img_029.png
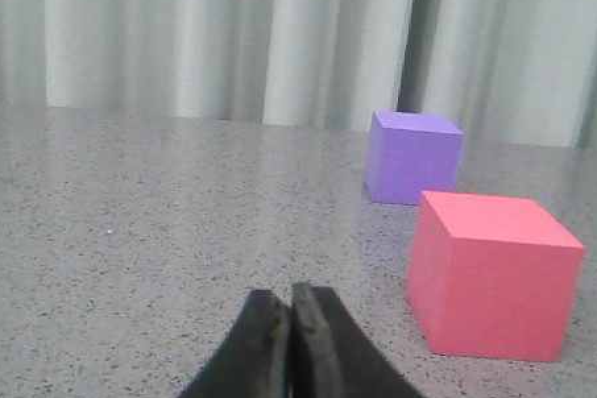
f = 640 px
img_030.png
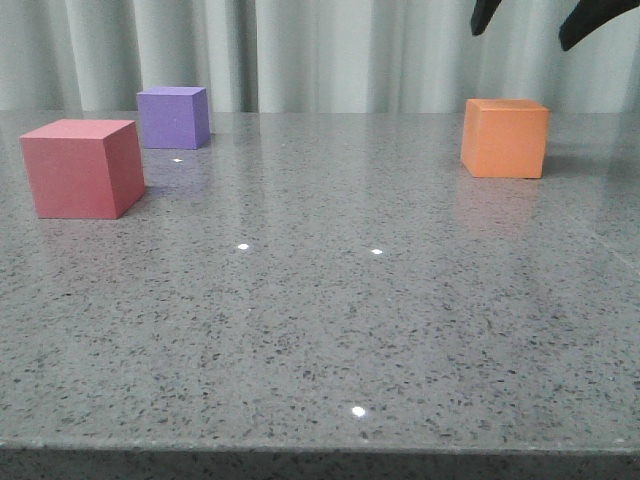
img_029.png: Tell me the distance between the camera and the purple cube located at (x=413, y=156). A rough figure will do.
Around 0.49 meters.
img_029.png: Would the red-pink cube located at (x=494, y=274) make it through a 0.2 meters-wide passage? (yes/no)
Yes.
